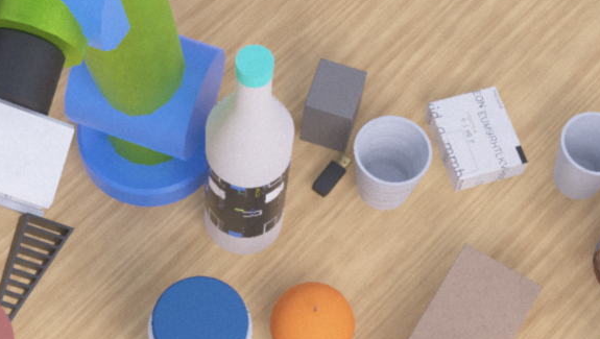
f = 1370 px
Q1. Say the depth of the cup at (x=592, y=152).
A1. Around 1.38 meters.

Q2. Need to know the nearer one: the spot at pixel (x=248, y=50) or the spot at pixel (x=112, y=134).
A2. Pretty sure it's the spot at pixel (x=248, y=50).

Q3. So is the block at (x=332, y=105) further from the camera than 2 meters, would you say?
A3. No.

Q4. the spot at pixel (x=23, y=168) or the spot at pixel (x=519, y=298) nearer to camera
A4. Looks like the spot at pixel (x=23, y=168).

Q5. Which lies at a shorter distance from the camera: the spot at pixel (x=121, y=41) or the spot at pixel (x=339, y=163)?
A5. The spot at pixel (x=121, y=41) is nearer the lens.

